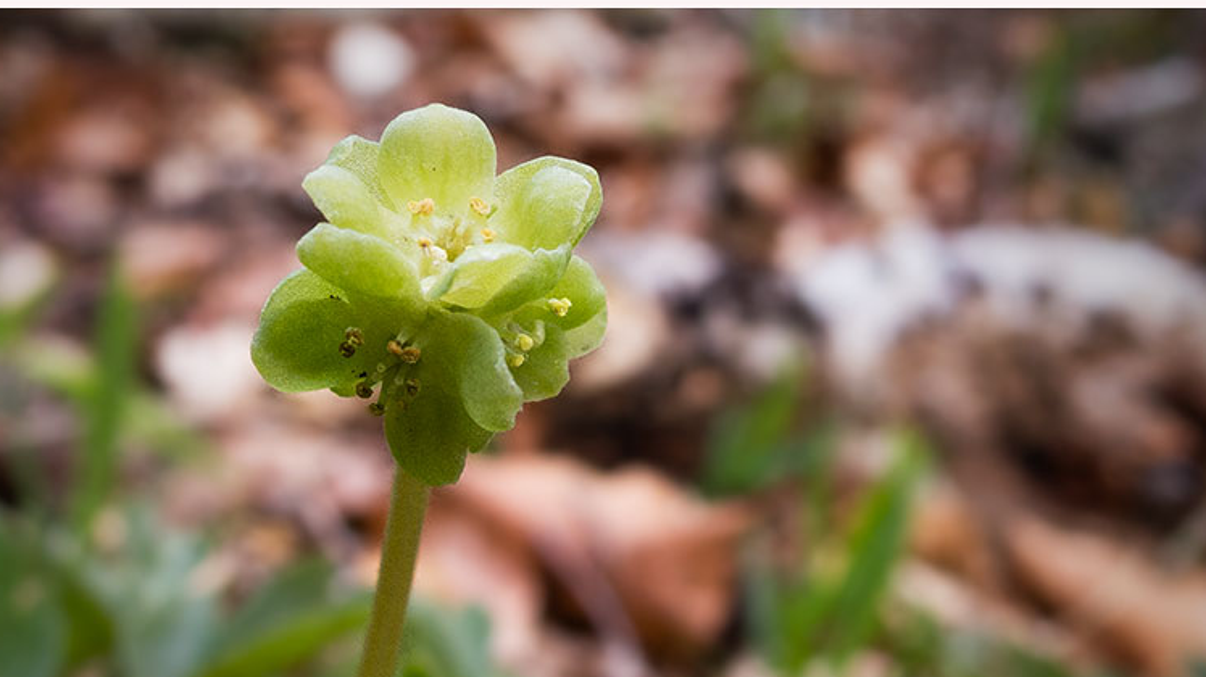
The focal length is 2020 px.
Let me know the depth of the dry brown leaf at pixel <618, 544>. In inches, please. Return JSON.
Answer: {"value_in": 5.1}
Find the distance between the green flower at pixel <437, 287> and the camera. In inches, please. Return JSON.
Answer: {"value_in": 2.5}
